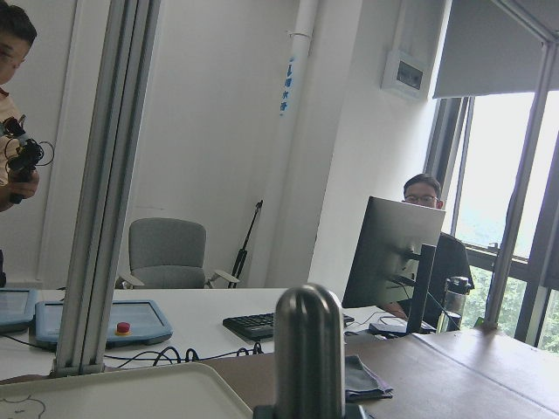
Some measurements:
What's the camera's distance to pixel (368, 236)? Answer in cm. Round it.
110
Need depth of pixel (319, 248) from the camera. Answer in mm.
2514
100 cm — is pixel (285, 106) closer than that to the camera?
nope
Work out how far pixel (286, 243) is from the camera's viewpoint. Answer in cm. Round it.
267
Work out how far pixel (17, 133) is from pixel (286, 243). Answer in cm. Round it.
181
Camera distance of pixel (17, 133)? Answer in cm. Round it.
108
